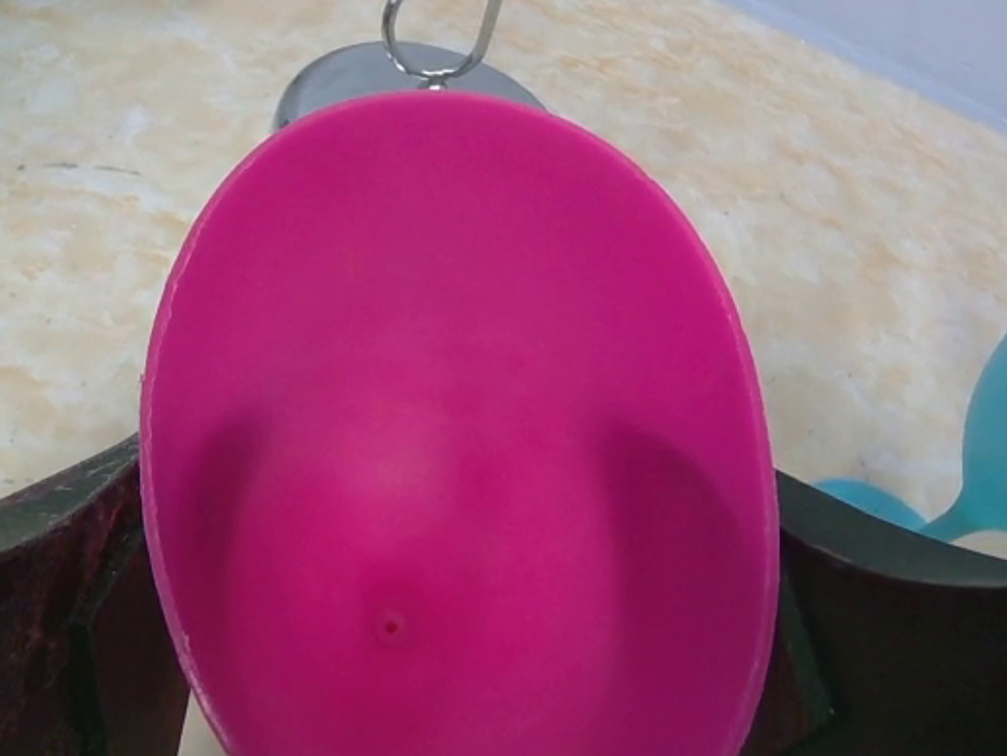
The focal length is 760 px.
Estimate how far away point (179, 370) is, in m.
0.09
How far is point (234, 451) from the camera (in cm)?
10.6
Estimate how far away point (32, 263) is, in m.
0.29
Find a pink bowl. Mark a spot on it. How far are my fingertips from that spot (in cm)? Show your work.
Where the fingertips would meet: at (433, 415), depth ≈ 14.9 cm
Pink bowl: at (459, 498), depth ≈ 12.4 cm
Forward = object depth − fingertip depth = 12.4 − 14.9 = -2.5 cm
Right of the fingertips ≈ 0.5 cm
Down from the fingertips ≈ 1.0 cm
Distance = √(forward² + right² + down²) = √((-2.5)² + 0.5² + 1.0²) = 2.7 cm
